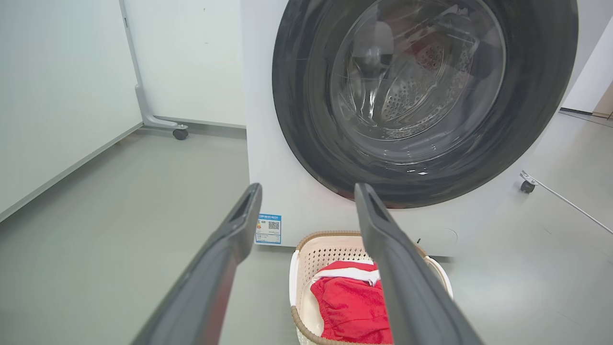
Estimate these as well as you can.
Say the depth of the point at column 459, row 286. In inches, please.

about 24.7 in

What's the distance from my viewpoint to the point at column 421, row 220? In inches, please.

about 22.2 in

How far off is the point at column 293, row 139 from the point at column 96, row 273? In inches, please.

about 23.0 in

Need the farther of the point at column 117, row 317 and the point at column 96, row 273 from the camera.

the point at column 96, row 273

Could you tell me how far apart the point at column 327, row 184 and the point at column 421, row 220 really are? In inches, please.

about 10.5 in

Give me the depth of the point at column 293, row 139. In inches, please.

about 17.2 in

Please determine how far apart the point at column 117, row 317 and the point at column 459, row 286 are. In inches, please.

about 32.8 in

